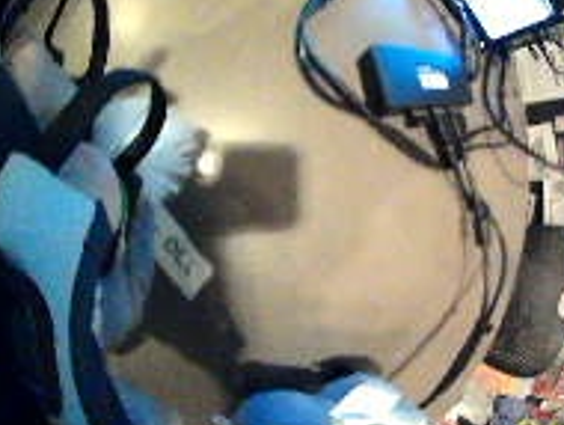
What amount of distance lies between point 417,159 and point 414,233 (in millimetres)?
47

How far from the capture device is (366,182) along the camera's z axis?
0.115m

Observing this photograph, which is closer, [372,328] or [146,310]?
[146,310]

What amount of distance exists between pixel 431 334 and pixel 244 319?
0.452ft

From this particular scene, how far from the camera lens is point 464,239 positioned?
13.7 centimetres

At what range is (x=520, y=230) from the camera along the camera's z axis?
161 millimetres

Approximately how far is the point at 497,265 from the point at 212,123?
26.1 centimetres

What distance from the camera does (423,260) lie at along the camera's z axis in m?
0.129

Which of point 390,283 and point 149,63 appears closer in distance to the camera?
point 149,63

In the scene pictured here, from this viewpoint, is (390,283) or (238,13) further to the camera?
(390,283)

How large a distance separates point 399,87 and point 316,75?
0.045m

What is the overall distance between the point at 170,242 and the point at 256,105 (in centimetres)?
7.1

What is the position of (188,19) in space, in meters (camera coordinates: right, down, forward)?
(-0.055, -0.094, 0.085)

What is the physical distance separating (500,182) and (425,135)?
0.112 metres

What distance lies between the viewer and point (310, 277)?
11.3 centimetres

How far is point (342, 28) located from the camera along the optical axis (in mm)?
99

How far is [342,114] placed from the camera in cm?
10.7

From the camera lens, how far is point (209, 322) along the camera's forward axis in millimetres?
99

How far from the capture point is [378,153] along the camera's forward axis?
4.49 inches

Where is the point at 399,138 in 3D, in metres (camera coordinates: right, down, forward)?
(0.063, -0.039, 0.107)

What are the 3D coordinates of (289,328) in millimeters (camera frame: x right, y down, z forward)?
(2, 60, 113)
